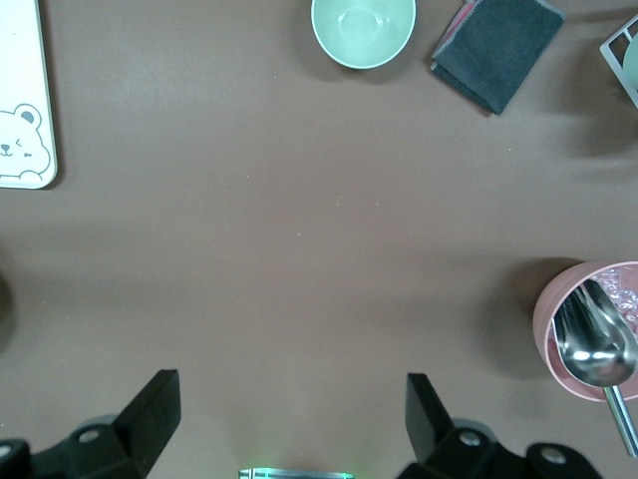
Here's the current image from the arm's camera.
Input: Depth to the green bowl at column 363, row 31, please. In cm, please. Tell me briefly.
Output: Maybe 48.1 centimetres.
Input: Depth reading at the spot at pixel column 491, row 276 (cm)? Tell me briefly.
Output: 56.6 centimetres.
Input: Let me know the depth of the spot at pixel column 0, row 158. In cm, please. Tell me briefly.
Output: 52.0 centimetres.
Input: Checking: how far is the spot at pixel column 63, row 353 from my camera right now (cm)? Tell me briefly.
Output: It's roughly 59.3 centimetres from the lens.
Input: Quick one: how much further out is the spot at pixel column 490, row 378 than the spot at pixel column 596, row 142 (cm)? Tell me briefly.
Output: 8.1 centimetres more distance.
